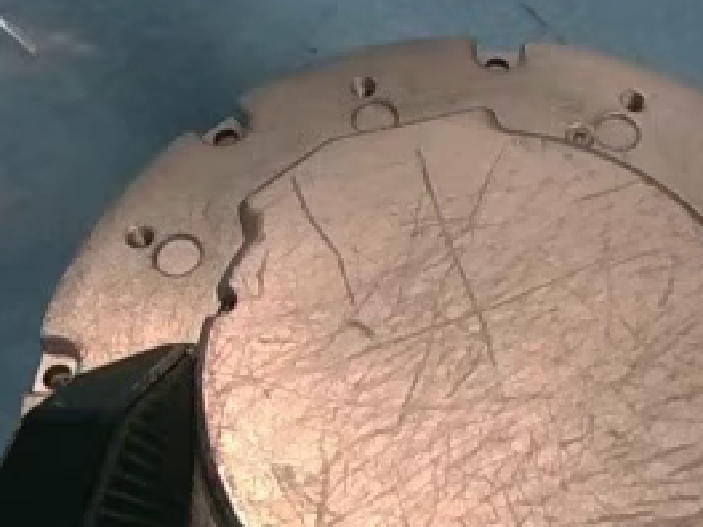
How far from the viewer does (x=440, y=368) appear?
3.86 inches

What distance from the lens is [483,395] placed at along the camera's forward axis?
0.316 feet

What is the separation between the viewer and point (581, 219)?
105mm

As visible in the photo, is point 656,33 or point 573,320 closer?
point 573,320

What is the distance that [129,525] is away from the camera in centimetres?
8.0

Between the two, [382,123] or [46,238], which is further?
[46,238]

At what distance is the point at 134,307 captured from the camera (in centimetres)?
10.9

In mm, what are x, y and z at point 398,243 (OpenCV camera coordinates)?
(5, -2, 105)

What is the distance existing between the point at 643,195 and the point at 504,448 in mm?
31

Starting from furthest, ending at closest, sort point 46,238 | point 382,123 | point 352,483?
point 46,238, point 382,123, point 352,483

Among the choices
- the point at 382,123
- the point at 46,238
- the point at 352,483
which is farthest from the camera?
the point at 46,238

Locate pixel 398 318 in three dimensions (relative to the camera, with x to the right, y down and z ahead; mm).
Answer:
(4, 5, 101)

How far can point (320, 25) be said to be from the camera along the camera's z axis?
0.19 metres

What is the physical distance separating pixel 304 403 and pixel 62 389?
0.071ft

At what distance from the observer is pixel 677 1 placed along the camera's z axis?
19.8 centimetres

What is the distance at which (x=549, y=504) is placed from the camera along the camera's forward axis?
92mm

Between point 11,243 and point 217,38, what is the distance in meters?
0.05

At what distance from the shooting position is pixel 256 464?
94mm

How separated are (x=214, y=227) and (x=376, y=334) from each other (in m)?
0.02

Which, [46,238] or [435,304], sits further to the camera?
[46,238]

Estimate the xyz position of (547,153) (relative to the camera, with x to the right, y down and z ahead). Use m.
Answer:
(0.020, -0.011, 0.109)

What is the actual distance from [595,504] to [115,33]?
13.4cm

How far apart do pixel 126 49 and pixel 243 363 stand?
0.11m
